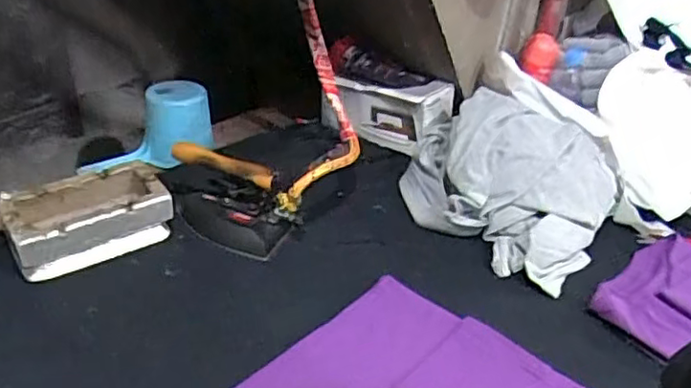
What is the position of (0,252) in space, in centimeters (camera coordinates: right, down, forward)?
(-48.5, 8.3, 90.2)

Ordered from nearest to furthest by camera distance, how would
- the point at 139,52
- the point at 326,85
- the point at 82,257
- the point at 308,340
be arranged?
1. the point at 308,340
2. the point at 82,257
3. the point at 326,85
4. the point at 139,52

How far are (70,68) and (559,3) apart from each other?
1.03 m

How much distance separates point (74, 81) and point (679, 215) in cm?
123.3

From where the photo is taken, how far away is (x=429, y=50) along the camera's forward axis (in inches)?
47.58

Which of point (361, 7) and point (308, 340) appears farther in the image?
point (361, 7)

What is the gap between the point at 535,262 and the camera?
3.032 ft

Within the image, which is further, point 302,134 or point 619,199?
point 302,134

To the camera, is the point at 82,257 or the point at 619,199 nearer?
the point at 82,257

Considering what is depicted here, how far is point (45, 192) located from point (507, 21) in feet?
2.74

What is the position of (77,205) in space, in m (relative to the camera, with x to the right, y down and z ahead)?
(-0.399, 0.018, 0.954)

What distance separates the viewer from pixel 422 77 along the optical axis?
1226 millimetres

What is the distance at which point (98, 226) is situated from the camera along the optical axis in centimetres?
89.1

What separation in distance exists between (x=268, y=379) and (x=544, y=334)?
368 mm

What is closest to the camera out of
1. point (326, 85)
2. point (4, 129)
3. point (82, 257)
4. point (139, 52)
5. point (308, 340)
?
point (308, 340)

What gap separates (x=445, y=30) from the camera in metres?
1.02

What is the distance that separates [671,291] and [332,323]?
0.48 meters

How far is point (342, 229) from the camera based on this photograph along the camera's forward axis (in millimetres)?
1015

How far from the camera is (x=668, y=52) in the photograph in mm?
1144

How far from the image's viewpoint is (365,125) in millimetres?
1206

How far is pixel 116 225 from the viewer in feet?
2.99

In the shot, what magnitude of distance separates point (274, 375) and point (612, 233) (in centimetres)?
60.1

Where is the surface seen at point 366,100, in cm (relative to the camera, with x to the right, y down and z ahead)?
(3.8, -17.4, 119.9)
